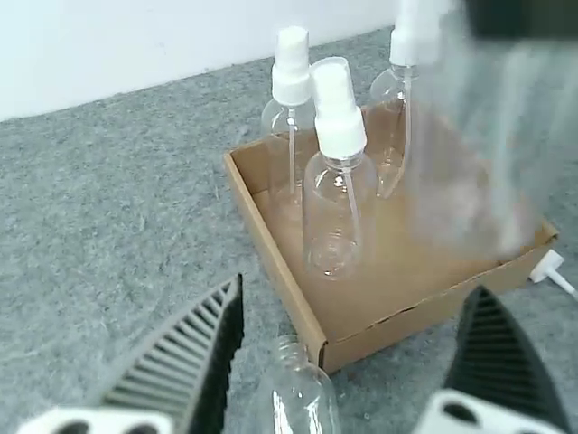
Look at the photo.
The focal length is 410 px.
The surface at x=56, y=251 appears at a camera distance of 35.2 cm.
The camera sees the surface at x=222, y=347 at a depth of 9.7 cm.
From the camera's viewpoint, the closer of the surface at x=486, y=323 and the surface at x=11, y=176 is the surface at x=486, y=323.
